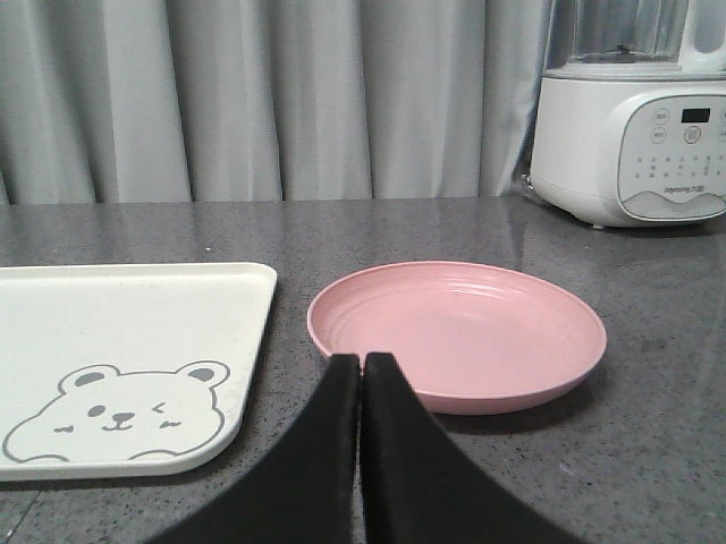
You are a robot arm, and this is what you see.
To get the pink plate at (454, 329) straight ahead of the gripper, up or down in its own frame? down
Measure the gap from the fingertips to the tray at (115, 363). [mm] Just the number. 307
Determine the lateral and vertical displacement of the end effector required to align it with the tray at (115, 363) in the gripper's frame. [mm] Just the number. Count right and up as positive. (-162, -132)
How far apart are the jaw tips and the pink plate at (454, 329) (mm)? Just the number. 300
